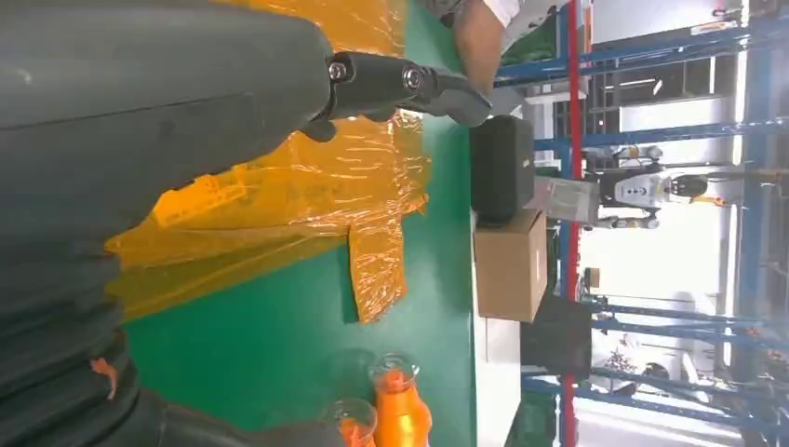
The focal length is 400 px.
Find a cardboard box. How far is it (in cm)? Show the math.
Position in the image: (511, 249)
Endpoints: (510, 223), (510, 319)
Apparent span = 319 - 223 = 96 px
Actual span ≈ 21.3 cm
Depth = focal length · actual span / apparent span = 400 · 21.3 / 96 = 88.8 cm
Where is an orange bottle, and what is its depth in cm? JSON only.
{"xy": [404, 412], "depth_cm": 46.8}
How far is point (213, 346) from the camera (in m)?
0.292
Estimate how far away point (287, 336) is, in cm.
36.2
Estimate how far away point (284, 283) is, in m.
0.359
